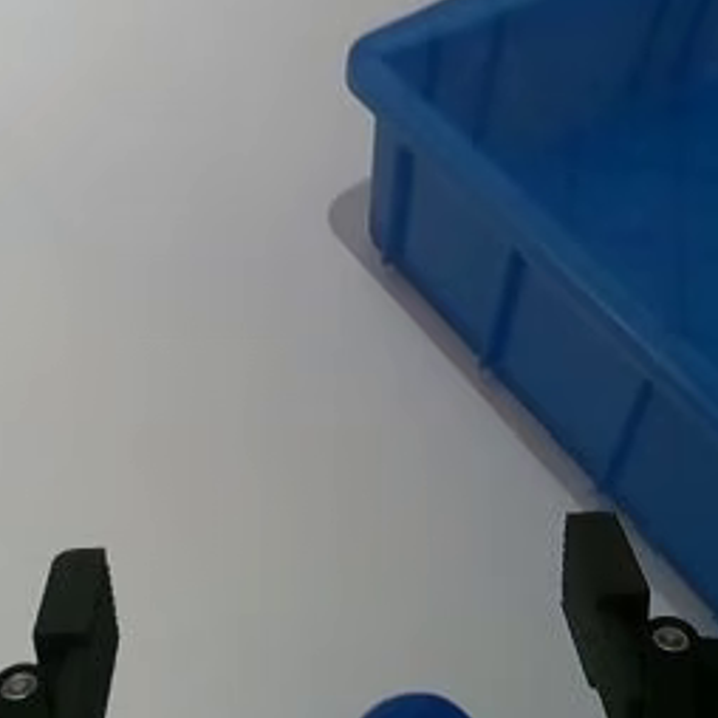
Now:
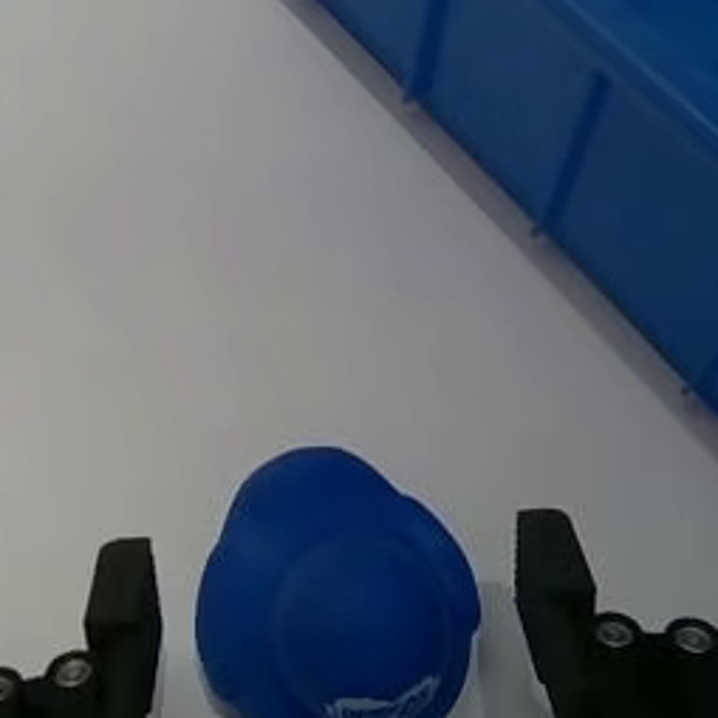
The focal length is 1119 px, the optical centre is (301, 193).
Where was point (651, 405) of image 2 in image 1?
hidden
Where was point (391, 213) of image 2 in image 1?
[469, 470]
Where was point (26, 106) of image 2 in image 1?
[158, 369]
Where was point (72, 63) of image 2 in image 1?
[195, 330]
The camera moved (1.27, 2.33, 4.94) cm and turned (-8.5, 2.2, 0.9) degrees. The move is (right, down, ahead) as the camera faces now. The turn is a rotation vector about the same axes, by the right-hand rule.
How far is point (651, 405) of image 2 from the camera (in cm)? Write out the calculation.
Same point in image 1: hidden, so can't triangulate
Estimated depth ≈ 22.8 cm
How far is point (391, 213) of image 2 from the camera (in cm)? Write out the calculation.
Same point in image 1: (469, 470)
Lens distortion: small
Without the rotation = (469, 470) rotated by (8.5, -2.2, -0.9) degrees = (425, 296)
Parallax in y = 296 - 213 = 83 px
Pixels from centre = 296 - 193 = 103 px
Depth = (focal length · move down - pixels from centre · move ahead) / parallax = (1119 · 2.33 - 103 · 4.94) / 83 = (2607.27 - 508.82) / 83 = 2098.45 / 83 = 25.3 cm
